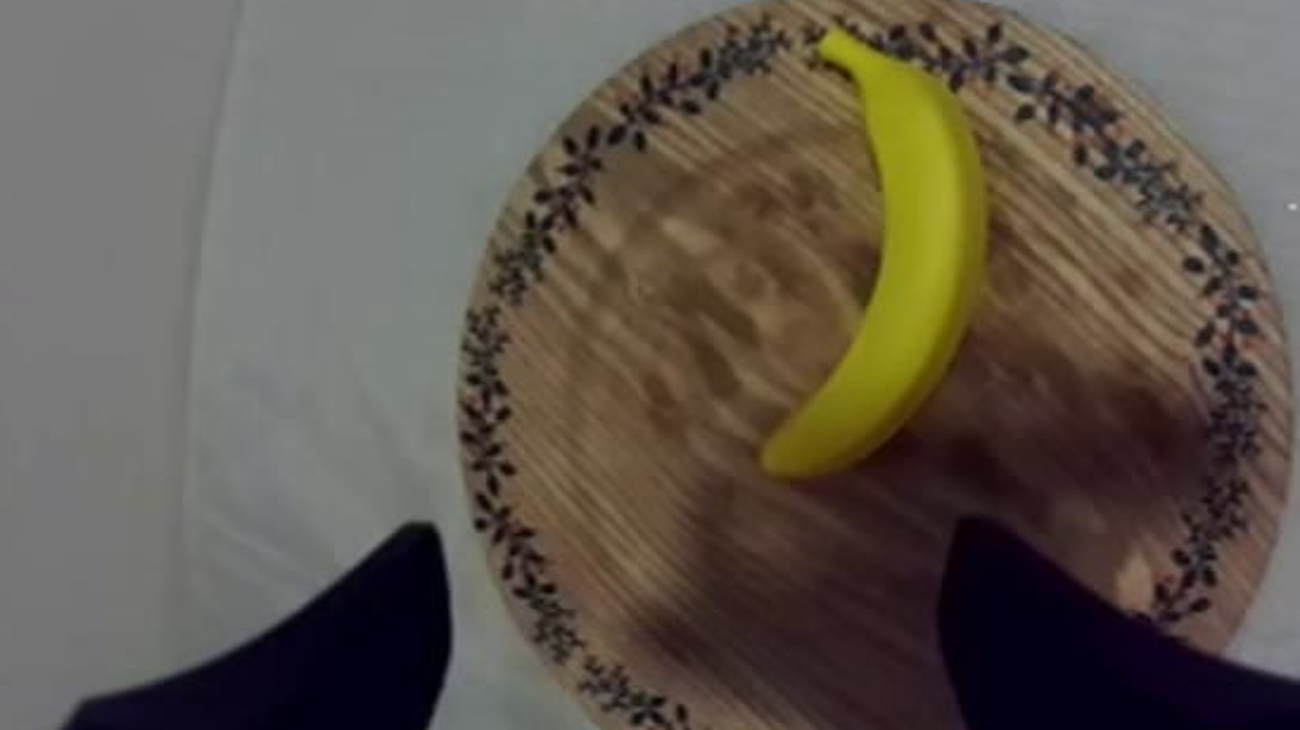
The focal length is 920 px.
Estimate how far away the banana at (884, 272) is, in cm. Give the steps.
Real size: about 13.8 cm
Edge pixels: (858, 459), (913, 68)
Apparent size = sqrt((913 - 858)^2 + (459 - 68)^2) = 395 px
Distance = focal length * real size / apparent size = 920 * 13.8 / 395 = 32.1 cm
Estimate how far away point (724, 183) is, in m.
0.353
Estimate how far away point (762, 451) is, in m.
0.339
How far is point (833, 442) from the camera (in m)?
0.315
